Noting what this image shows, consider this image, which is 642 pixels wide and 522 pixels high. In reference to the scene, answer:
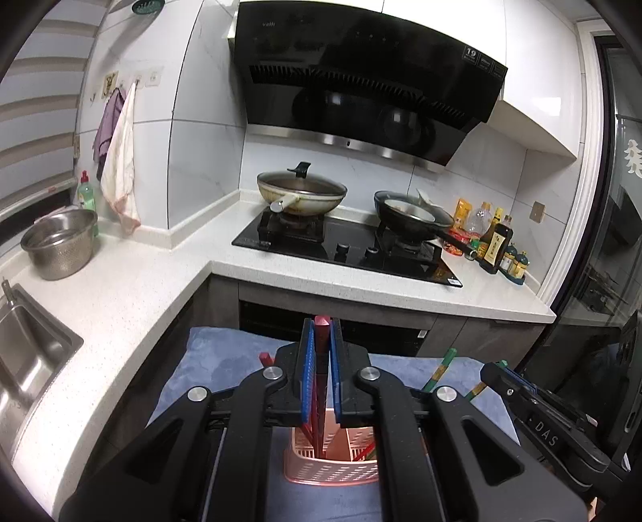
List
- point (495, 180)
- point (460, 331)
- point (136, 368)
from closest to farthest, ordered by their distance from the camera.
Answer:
point (136, 368) < point (460, 331) < point (495, 180)

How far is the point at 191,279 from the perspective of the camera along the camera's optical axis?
0.518 m

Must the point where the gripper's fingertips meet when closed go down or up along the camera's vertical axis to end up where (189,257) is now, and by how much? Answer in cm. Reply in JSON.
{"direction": "up", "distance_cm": 4.4}

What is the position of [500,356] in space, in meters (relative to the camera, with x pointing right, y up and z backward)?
(0.751, -0.402, -0.782)

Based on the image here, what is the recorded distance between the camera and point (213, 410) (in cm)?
6.4

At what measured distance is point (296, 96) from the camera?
2.591ft

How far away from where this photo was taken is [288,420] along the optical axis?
66 millimetres

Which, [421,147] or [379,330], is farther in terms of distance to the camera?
[421,147]

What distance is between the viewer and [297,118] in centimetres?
87.5

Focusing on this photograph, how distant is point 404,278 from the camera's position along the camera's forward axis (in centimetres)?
72.6

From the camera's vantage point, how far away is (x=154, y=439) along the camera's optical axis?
0.043 meters

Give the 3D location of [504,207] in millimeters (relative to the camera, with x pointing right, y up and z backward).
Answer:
(1023, 298, -1078)

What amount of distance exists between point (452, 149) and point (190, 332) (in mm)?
1128

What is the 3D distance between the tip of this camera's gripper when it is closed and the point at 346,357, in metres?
0.039

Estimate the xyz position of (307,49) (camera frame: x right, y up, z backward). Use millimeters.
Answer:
(-44, 650, -553)

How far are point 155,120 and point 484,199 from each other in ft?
4.702

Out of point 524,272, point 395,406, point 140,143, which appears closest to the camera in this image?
point 395,406

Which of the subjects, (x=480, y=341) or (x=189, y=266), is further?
(x=480, y=341)

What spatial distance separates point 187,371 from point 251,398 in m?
0.403

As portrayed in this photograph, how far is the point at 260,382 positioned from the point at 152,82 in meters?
0.740

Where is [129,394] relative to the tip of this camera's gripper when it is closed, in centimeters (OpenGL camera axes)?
(-33.7, -19.9, -15.5)

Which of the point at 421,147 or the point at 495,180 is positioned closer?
the point at 421,147

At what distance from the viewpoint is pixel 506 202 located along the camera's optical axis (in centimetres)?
106.4

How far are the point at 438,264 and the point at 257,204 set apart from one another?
826 mm

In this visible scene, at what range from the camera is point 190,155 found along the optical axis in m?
0.608

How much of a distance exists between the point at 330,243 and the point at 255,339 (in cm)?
45.5

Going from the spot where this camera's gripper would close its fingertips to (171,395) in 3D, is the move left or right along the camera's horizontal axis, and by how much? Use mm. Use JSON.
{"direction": "left", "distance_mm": 253}
